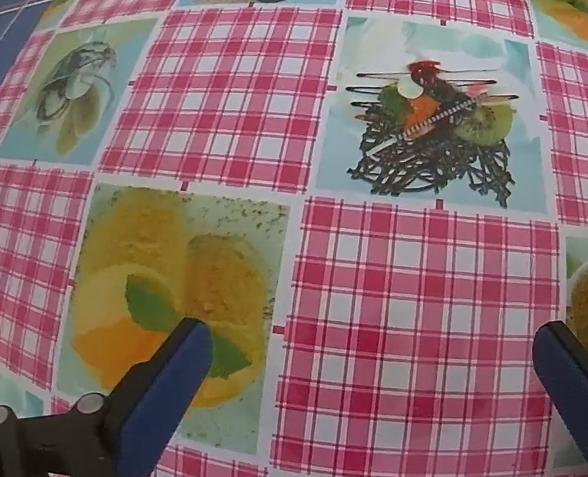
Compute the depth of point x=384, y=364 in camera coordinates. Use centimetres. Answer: 15.2
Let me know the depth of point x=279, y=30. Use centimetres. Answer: 20.8
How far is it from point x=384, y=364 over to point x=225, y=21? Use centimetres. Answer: 21.7
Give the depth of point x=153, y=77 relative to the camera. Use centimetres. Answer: 21.3
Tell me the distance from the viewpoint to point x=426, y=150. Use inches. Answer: 6.9
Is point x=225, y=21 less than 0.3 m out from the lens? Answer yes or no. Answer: yes
